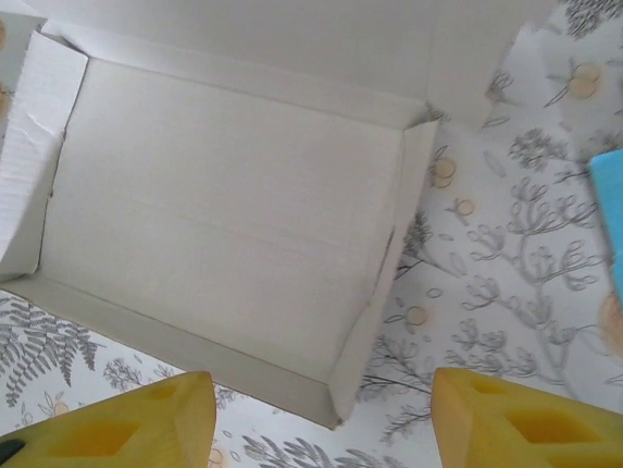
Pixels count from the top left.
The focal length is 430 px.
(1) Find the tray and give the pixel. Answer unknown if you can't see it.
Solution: 219,230
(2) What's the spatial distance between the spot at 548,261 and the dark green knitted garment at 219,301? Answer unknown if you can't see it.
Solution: unknown
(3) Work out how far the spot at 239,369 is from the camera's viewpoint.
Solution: around 206 mm
